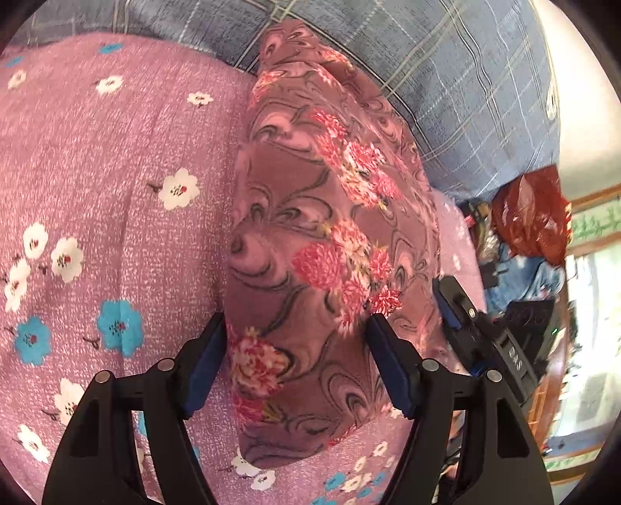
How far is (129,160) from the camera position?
10.4cm

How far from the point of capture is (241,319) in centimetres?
9.0

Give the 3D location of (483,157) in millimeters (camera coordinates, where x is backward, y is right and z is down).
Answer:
(-341, 361, -195)

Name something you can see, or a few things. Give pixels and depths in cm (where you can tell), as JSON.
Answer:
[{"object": "red bag", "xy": [532, 218]}, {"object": "bed cover", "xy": [117, 194], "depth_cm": 9.7}, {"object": "floral garment", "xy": [322, 241]}, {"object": "blue plaid pillow", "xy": [474, 89], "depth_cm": 21.1}]

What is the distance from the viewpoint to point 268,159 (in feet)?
0.34

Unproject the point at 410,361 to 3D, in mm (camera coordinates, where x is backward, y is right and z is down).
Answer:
(-76, 41, 39)

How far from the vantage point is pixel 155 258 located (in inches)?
4.11

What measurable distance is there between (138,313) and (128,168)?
0.08 meters

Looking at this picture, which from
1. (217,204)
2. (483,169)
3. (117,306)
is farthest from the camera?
(483,169)

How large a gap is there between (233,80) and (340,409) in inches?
10.07

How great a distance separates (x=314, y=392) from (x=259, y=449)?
0.129 feet

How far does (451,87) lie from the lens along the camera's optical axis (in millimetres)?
213

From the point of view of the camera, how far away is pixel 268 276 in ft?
0.29

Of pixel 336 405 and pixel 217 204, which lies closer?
pixel 336 405

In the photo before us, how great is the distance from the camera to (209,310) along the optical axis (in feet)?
0.38

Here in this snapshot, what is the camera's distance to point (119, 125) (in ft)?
0.34

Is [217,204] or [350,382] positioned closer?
[350,382]

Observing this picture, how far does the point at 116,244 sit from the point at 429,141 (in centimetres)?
40.2
